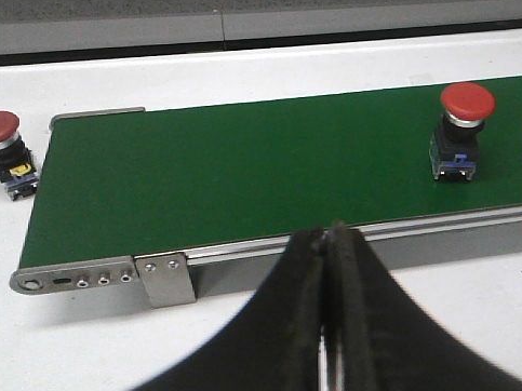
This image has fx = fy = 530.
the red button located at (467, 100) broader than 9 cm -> no
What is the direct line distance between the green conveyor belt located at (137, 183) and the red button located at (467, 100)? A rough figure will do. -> 26 cm
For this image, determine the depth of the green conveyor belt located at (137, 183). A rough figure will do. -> Roughly 42 cm.
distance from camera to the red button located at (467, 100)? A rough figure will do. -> About 40 cm.
